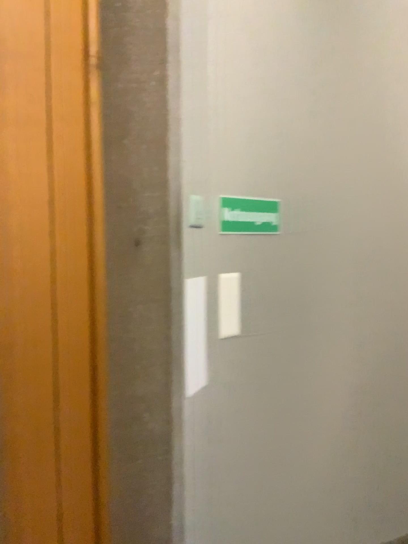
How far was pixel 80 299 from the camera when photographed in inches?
42.6

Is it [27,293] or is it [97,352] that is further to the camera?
[97,352]

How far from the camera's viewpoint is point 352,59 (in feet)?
6.02

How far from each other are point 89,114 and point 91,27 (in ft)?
0.65

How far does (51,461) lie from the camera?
3.31 ft

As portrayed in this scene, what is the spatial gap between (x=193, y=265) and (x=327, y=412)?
95 centimetres

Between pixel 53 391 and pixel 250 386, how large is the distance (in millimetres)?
762

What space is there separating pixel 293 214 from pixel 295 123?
1.09 ft

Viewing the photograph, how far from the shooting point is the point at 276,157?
5.28 ft

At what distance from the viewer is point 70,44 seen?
1.01 metres

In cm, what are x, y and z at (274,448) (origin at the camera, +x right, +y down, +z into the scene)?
(26, 67, 168)

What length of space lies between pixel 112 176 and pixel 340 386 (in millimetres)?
1297

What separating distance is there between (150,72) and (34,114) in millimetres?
303

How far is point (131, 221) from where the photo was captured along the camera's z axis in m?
1.10

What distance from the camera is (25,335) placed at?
937 mm

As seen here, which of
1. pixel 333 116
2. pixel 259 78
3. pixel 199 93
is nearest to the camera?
pixel 199 93

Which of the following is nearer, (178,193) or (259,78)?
(178,193)

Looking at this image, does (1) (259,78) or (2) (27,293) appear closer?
(2) (27,293)

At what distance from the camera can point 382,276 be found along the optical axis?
184 cm

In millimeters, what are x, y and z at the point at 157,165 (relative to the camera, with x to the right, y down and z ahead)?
(-110, -241, 1098)

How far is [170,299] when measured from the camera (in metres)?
1.09

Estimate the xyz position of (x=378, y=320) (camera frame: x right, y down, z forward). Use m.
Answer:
(0.71, 0.22, 1.85)

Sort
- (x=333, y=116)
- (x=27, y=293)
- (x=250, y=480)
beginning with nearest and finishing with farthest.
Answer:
1. (x=27, y=293)
2. (x=250, y=480)
3. (x=333, y=116)
